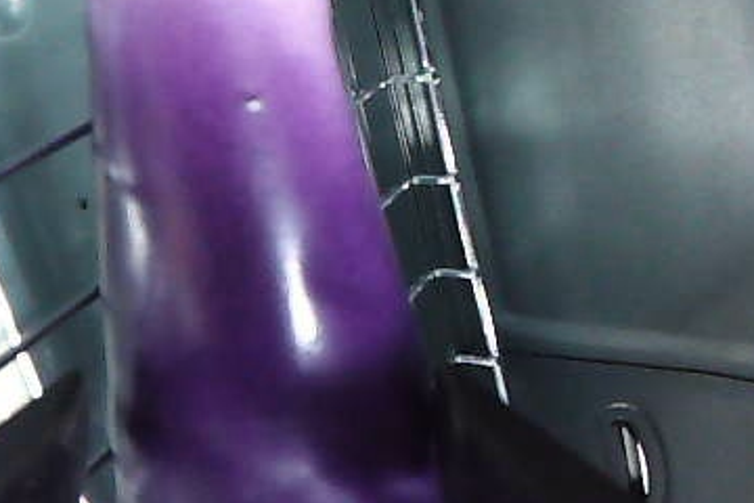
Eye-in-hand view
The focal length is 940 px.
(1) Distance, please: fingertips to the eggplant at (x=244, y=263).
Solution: 2.6 centimeters
